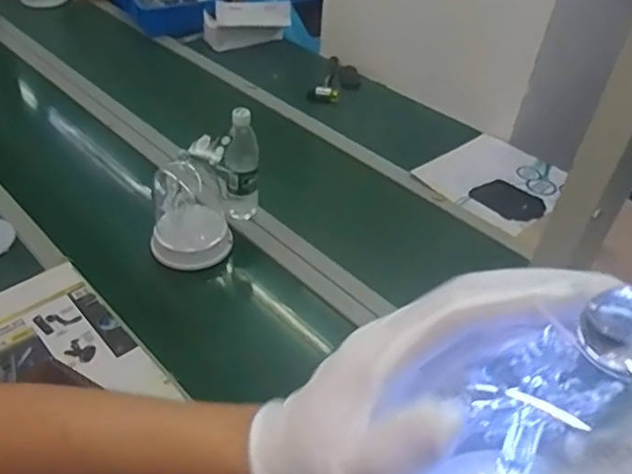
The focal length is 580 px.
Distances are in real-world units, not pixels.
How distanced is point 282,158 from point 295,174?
0.243 feet

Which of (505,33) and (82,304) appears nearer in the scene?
(82,304)

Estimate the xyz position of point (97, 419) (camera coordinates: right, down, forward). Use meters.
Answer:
(-0.113, 0.095, 0.288)

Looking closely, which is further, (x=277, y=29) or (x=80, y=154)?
(x=277, y=29)

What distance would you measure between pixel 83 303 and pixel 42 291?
0.107 metres

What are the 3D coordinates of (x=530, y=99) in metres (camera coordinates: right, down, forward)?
(0.497, -0.316, 1.418)

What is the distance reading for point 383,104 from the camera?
1.686 metres

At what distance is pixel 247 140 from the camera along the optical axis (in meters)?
1.105

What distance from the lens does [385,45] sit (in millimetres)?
1853

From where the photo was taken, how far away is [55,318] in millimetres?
955

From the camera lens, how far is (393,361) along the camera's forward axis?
8.56 inches

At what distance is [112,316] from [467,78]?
1.445m

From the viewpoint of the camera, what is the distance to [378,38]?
183.3cm

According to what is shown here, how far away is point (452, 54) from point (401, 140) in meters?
0.390

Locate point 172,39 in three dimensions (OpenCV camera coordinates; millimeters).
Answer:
(-441, -598, 1803)

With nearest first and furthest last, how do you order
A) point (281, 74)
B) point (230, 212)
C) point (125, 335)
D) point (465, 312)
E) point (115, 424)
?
point (465, 312) < point (115, 424) < point (125, 335) < point (230, 212) < point (281, 74)

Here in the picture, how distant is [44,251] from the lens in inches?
52.75

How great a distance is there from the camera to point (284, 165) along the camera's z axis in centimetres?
195.6

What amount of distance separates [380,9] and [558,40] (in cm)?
60.6

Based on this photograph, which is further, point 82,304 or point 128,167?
point 128,167

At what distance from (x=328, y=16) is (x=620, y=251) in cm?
109.1

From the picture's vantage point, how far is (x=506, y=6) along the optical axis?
1828 mm

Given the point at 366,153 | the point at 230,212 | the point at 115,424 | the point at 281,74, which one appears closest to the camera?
the point at 115,424
